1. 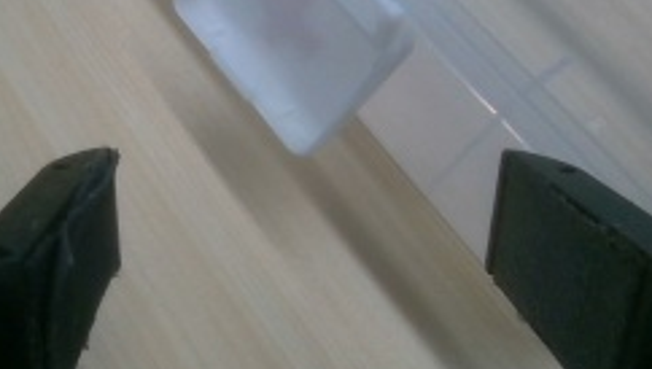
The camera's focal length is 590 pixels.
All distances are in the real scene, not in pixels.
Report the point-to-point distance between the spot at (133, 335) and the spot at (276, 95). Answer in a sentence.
It comes to 10.1 cm.
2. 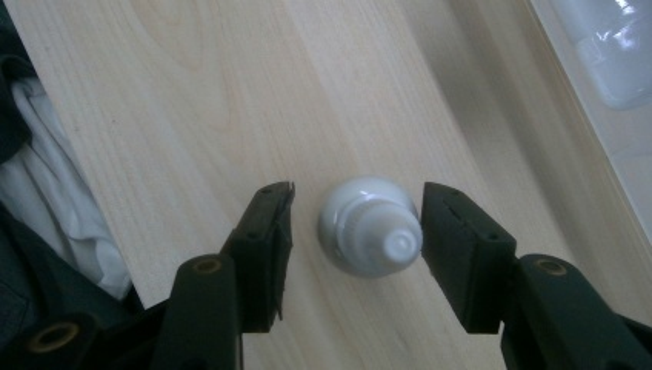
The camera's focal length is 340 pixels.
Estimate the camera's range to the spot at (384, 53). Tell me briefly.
15.0 cm, roughly.
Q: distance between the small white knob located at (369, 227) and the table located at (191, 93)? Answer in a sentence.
They're about 10.1 cm apart.
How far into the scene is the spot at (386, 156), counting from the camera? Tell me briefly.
Around 14.9 cm.
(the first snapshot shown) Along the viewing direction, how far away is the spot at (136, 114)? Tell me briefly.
Looks like 22.4 cm.
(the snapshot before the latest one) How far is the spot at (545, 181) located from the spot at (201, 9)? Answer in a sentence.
The distance is about 12.7 cm.
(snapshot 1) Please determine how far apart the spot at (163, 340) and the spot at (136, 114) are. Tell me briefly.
roughly 8.7 cm
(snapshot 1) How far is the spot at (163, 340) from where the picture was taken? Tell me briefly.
Roughly 20.5 cm.
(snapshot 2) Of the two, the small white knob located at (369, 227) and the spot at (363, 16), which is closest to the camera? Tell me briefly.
Closer: the small white knob located at (369, 227)
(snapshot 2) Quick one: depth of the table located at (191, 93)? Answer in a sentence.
It's 14.5 cm away.
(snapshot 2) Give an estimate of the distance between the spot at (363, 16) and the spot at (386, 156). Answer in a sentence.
It's about 6.4 cm.
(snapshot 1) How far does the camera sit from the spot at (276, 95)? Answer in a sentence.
That's 17.4 cm.
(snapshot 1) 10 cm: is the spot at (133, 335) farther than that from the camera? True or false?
True.
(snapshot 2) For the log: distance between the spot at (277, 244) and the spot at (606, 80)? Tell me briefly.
approx 10.6 cm
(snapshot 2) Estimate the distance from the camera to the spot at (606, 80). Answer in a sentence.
It's 9.7 cm away.
